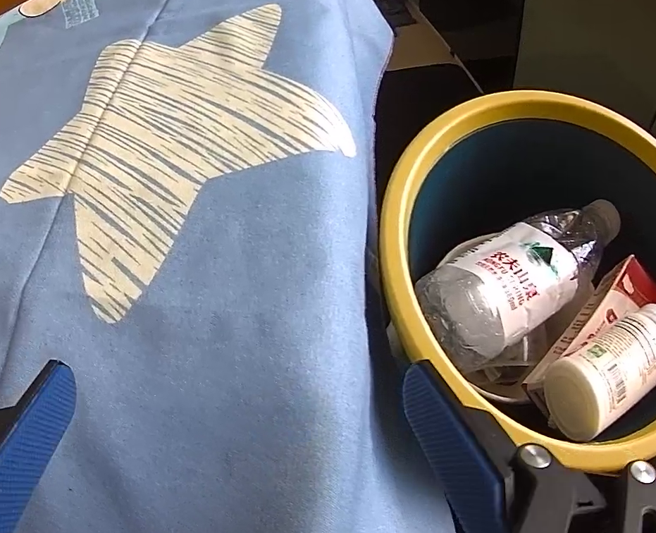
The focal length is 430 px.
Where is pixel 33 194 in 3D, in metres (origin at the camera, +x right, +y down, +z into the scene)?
(-0.162, -0.040, 0.198)

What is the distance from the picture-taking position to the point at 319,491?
0.400 ft

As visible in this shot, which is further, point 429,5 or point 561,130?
point 429,5

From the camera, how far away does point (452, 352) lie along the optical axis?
0.237m

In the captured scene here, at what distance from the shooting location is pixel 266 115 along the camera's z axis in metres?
0.202

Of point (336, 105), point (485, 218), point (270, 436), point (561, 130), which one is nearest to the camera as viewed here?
point (270, 436)

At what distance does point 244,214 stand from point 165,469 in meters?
0.104

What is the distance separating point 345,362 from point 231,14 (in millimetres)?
248

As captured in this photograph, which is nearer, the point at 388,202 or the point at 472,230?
the point at 388,202

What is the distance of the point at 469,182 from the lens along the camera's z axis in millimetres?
289

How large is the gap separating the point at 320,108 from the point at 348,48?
75 mm

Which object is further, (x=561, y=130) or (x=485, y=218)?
(x=485, y=218)

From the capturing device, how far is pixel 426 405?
0.104 metres

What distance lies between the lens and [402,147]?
108.4 centimetres

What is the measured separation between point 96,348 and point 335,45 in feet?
0.696

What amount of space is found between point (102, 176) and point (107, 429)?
0.418ft

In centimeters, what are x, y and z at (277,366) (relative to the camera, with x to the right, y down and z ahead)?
(-1.6, 3.4, 14.2)

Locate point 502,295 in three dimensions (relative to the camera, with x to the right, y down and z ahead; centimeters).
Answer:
(9.6, 1.6, 22.3)

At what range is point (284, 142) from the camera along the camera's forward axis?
19.2 centimetres

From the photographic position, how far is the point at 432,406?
3.98 inches

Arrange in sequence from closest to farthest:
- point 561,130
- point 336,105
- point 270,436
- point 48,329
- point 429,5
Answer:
point 270,436
point 48,329
point 336,105
point 561,130
point 429,5

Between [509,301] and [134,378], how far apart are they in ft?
0.616

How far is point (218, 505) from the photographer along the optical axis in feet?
0.395
